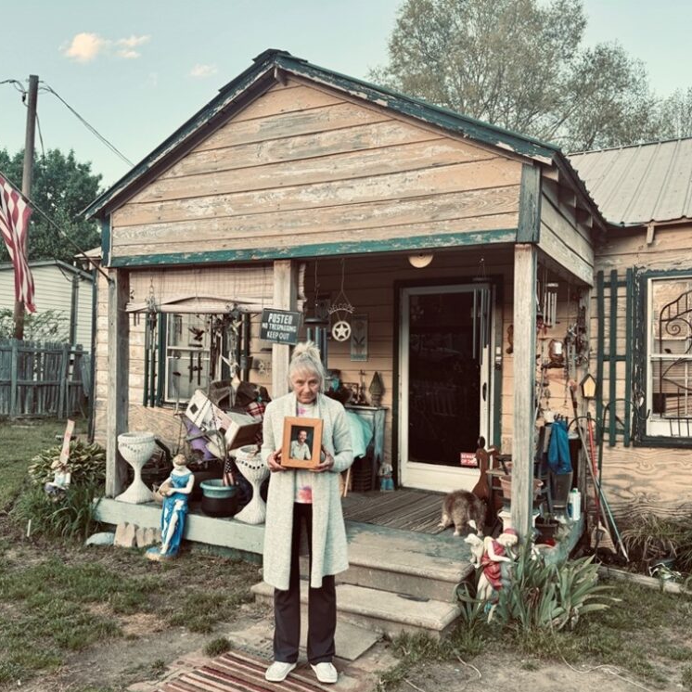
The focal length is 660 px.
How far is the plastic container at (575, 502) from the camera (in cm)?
555.9
